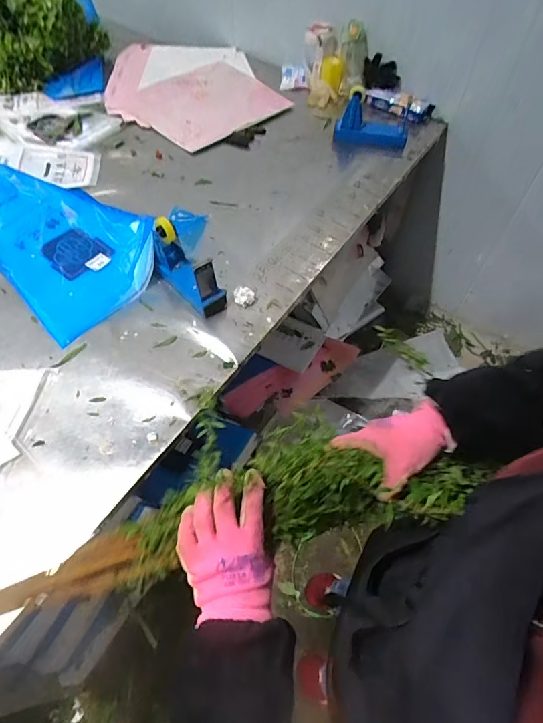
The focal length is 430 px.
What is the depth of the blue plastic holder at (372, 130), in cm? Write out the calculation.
Opposite edges: (342, 113), (403, 149)
True span ~ 19.4 cm
Span in the image = sqrt((403 - 342)**2 + (149 - 113)**2) = 71 px
Distance = focal length * true span / span in the image = 430 * 19.4 / 71 = 117.5 cm
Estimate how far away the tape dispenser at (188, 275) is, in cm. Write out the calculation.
Opposite edges: (175, 209), (205, 318)
True span ~ 22.7 cm
Span in the image = sqrt((205 - 175)**2 + (318 - 209)**2) = 113 px
Distance = focal length * true span / span in the image = 430 * 22.7 / 113 = 86.4 cm
